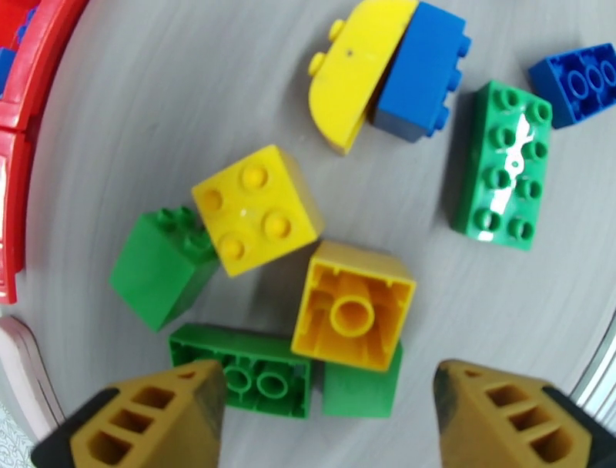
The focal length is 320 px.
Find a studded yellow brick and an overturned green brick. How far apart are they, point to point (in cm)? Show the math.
Studded yellow brick: pixel (256, 209), depth ≈ 9.7 cm
Overturned green brick: pixel (241, 370), depth ≈ 12.1 cm
Gap across the image ≈ 6.7 cm
Depth gap = 12.1 - 9.7 = 2.4 cm
Distance = √(gap across the image² + depth gap²) = √(6.7² + 2.4²) = 7.1 cm
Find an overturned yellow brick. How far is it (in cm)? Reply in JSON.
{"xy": [353, 308], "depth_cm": 10.3}
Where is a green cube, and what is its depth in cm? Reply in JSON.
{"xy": [162, 265], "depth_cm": 11.0}
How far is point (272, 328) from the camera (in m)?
0.142
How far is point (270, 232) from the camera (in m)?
0.095
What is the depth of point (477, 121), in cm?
11.7
